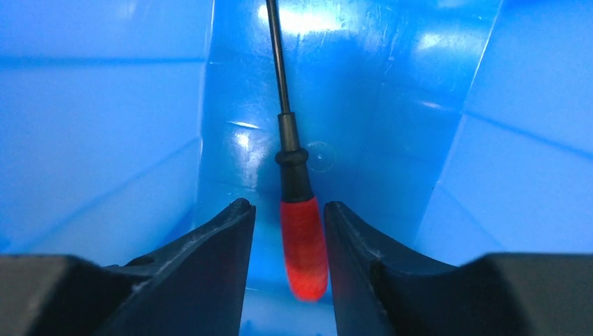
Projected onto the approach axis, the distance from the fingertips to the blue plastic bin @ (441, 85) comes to 1.4 in.
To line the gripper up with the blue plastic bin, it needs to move 2.8 in right.
